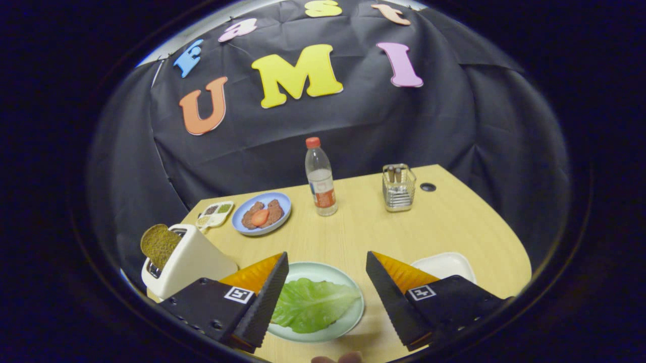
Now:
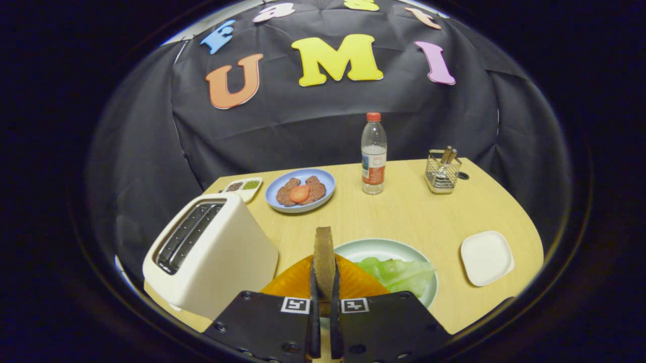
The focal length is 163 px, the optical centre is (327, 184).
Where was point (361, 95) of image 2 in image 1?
[322, 111]
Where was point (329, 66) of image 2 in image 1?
[288, 85]
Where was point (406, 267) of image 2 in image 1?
[335, 290]
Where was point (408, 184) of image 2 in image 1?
[363, 203]
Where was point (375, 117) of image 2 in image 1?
[313, 143]
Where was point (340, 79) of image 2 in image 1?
[300, 97]
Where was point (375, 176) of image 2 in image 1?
[323, 200]
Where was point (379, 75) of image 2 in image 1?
[339, 88]
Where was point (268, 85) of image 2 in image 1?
[233, 109]
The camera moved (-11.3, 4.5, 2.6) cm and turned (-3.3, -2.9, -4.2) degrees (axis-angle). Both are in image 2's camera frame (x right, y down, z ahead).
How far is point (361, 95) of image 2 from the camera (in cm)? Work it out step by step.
Same point in image 1: (322, 111)
Lens distortion: too large to triangulate
Depth ≈ 57.7 cm
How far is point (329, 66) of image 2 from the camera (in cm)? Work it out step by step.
Same point in image 1: (288, 85)
Lens distortion: too large to triangulate
Depth ≈ 51.1 cm
